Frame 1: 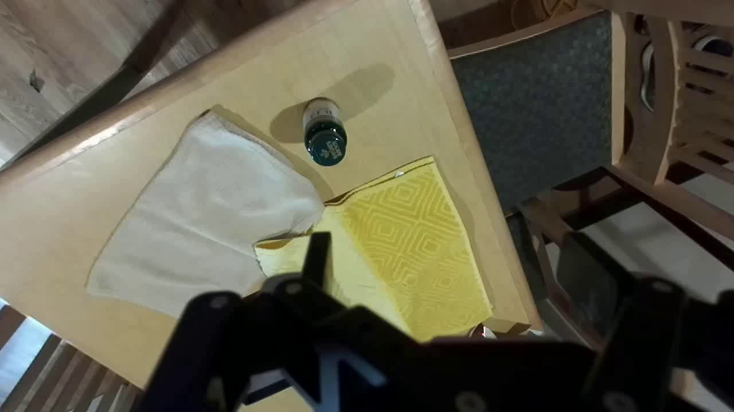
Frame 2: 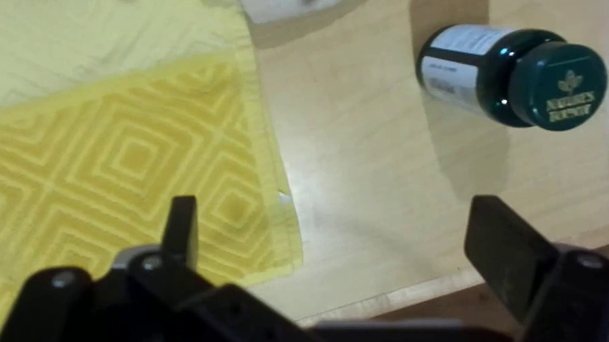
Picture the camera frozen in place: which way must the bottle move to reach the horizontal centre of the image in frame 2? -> left
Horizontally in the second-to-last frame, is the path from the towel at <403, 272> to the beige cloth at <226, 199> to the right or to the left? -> left
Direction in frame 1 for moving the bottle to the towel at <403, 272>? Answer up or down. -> down
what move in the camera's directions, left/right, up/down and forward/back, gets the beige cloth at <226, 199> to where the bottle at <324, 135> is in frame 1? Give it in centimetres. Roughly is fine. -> right: 15; up: 7; back: 13
